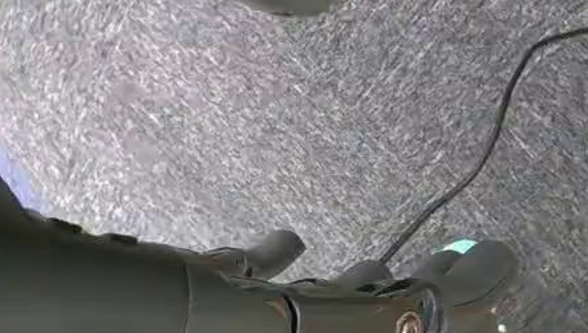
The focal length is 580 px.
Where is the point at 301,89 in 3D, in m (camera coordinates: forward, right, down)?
(0.823, 0.014, -0.109)

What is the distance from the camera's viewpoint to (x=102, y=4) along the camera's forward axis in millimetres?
988

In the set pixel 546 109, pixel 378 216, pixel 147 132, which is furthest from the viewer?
pixel 147 132

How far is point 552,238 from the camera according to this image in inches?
26.94

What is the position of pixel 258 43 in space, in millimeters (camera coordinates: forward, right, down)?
(836, -49, -177)

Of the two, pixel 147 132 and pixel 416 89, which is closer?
pixel 416 89

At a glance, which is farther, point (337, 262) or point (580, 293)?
point (337, 262)

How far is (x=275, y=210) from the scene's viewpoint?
0.941m

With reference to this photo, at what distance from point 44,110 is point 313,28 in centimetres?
67.5

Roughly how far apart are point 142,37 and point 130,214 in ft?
1.219

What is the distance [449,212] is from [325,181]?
19.5cm

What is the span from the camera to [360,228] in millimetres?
856

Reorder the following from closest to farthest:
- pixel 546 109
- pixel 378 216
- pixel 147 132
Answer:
pixel 546 109 < pixel 378 216 < pixel 147 132

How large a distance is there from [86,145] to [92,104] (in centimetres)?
9.7

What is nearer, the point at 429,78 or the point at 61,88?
the point at 429,78

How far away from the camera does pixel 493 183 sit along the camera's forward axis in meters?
0.706

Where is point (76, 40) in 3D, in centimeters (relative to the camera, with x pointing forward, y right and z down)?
(106.1, -37.9, -22.2)

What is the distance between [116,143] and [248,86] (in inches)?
14.17

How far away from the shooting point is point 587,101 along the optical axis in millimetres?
605

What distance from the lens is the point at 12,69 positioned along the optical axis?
120.8 cm

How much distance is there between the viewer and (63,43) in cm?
108.4

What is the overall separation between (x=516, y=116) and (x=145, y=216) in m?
0.751

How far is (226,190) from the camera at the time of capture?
0.990 m
